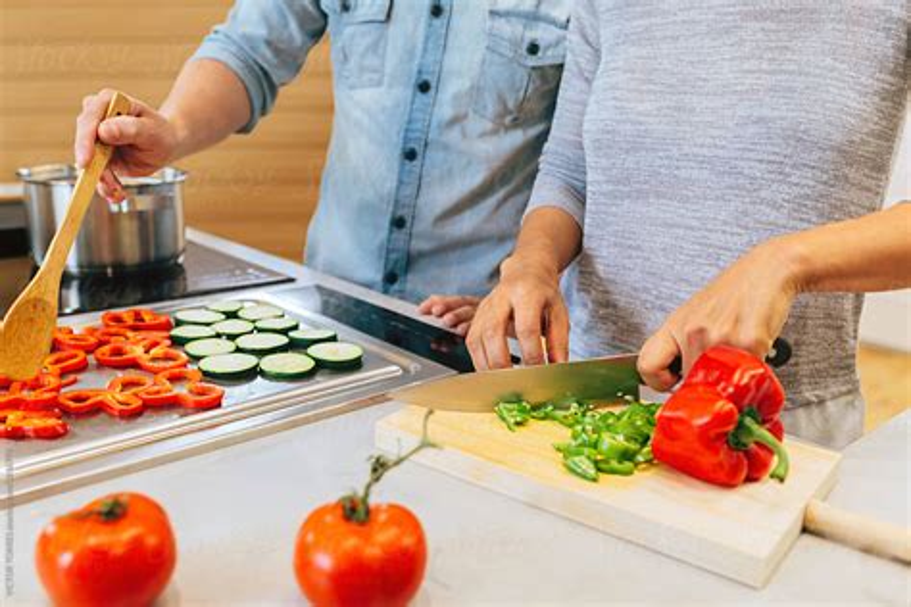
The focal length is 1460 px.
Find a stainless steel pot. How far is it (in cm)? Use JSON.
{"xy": [106, 221], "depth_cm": 155.4}
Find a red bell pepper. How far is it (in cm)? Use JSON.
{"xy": [723, 421], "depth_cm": 105.5}
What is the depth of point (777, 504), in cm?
103.9
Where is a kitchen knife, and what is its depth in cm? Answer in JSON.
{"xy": [546, 385], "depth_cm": 119.0}
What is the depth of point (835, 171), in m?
1.23
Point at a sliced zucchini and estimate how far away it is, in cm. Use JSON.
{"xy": [229, 365], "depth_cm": 125.0}
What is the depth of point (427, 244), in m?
1.65
